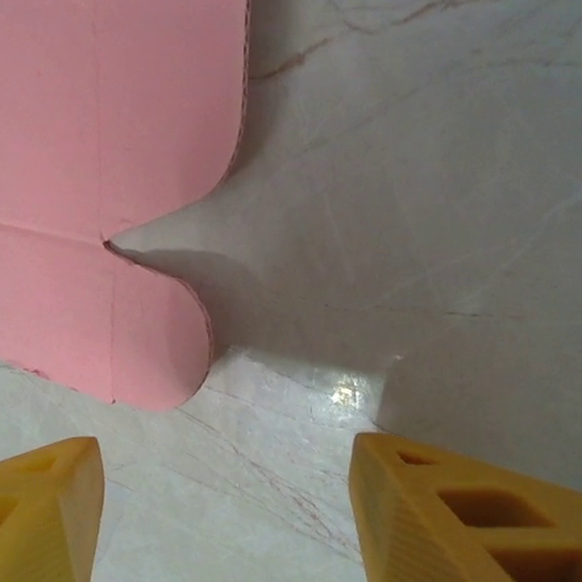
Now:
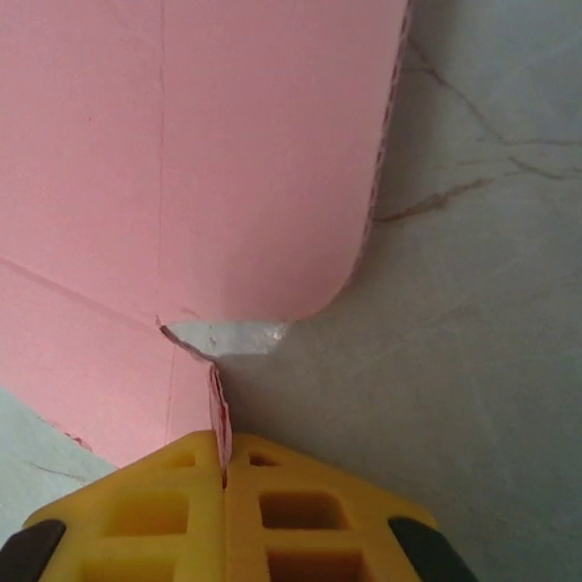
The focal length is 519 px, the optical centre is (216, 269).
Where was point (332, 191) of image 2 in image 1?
[227, 58]
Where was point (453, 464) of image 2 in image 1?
[314, 269]
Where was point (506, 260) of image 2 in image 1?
[343, 97]
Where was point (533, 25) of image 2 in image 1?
out of view
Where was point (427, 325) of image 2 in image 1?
[293, 157]
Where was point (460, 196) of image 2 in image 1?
[313, 53]
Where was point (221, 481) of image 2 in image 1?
on the gripper
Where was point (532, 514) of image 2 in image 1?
[366, 297]
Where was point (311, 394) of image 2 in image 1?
[212, 232]
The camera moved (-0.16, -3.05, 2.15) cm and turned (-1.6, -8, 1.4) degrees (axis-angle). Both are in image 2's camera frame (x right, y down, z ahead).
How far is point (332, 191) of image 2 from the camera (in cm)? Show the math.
In image 1: (227, 58)
Lens distortion: small
Corrected for the turn = (227, 58) rotated by (1.6, 8, -1.4) degrees = (295, 37)
Shift in y = 37 - 191 = -154 px
Pixels from centre = 37 - 269 = -232 px
Depth = (focal length · move down - pixels from centre · move ahead) / shift = (519 · (-3.05) - (-232) · 2.15) / (-154) = (-1582.95 - (-498.8)) / (-154) = -1084.15 / (-154) = 7.0 cm
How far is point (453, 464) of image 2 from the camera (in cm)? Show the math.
In image 1: (314, 269)
Lens distortion: small
Corrected for the turn = (314, 269) rotated by (1.6, 8, -1.4) degrees = (391, 251)
Shift in y = 251 - 464 = -213 px
Pixels from centre = 251 - 269 = -18 px
Depth = (focal length · move down - pixels from centre · move ahead) / shift = (519 · (-3.05) - (-18) · 2.15) / (-213) = (-1582.95 - (-38.7)) / (-213) = -1544.25 / (-213) = 7.2 cm
